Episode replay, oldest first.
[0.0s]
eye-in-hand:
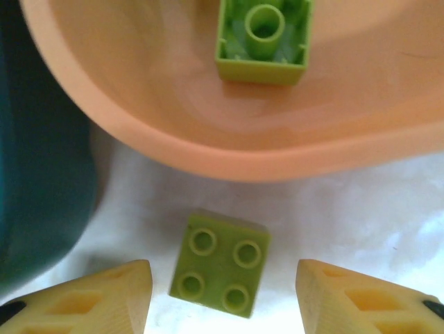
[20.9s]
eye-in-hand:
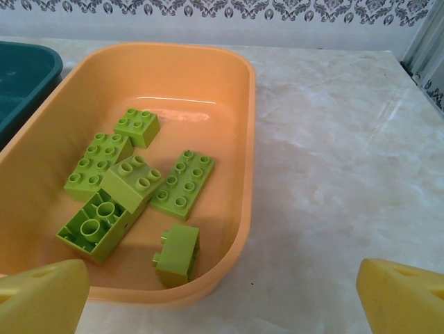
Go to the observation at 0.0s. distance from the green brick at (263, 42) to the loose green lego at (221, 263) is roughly 8.0 cm
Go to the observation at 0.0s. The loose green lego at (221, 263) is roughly 3.1 cm across.
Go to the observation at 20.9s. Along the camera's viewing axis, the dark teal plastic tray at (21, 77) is 28.6 cm out.
